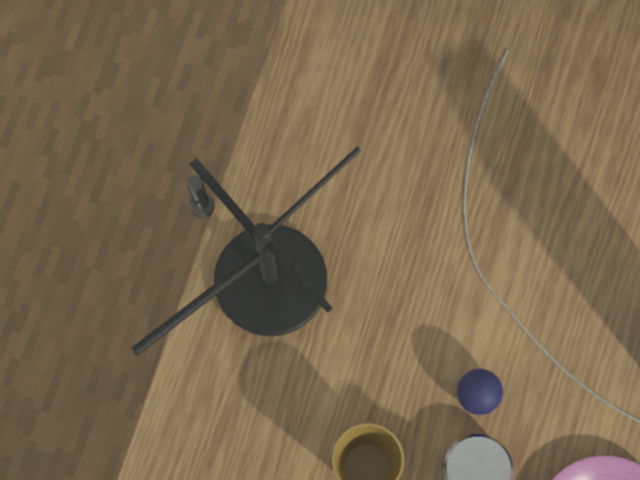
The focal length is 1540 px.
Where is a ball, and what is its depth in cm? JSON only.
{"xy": [479, 391], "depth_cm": 184.9}
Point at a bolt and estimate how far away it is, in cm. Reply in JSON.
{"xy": [199, 198], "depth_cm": 182.5}
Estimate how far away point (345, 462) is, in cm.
188.2
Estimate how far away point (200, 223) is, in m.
2.807
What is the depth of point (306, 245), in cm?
193.7
